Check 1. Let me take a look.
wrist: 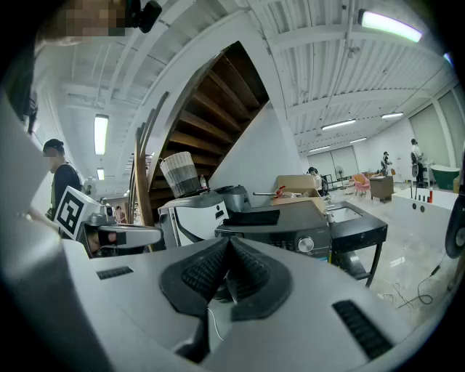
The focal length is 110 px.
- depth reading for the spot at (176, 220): 3 ft
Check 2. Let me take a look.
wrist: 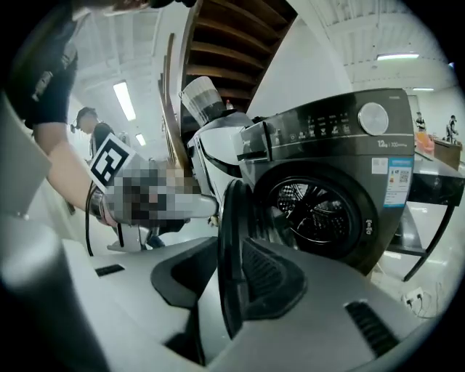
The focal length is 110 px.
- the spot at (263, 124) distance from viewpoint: 1 ft
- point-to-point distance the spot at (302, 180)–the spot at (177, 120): 6 ft
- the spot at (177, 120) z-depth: 5 ft
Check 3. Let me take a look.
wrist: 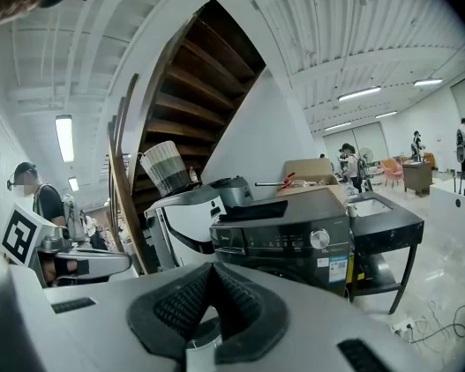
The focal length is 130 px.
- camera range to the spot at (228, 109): 6 ft
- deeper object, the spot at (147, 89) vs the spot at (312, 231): the spot at (147, 89)
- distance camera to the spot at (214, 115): 6 ft
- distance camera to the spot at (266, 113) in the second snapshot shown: 5 ft
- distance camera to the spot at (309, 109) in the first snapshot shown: 6 ft
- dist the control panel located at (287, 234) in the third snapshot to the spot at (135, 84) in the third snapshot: 6 ft
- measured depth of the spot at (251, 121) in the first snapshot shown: 6 ft
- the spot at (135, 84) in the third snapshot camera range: 3 ft
